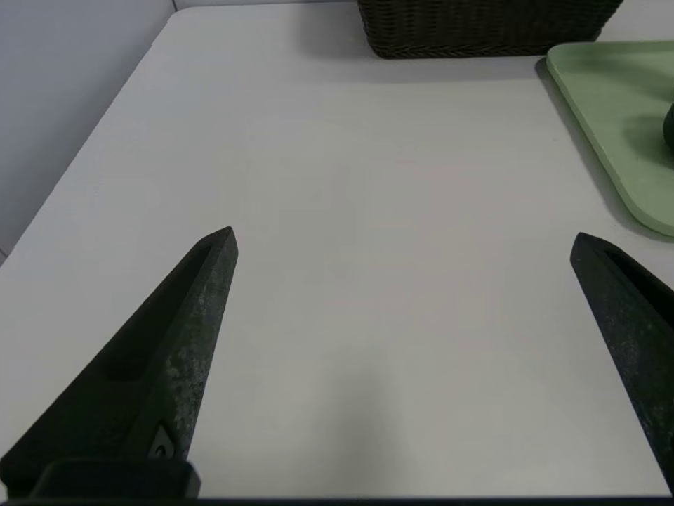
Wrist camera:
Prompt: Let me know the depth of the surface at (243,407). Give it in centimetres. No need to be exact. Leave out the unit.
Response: 23

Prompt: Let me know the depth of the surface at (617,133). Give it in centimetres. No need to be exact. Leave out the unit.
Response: 35

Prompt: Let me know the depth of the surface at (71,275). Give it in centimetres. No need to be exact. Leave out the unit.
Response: 30

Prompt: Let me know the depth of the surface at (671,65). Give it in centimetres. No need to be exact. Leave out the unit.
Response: 42

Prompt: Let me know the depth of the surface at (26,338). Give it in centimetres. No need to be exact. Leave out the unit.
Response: 27

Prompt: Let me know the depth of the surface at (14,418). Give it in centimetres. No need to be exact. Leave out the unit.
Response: 24

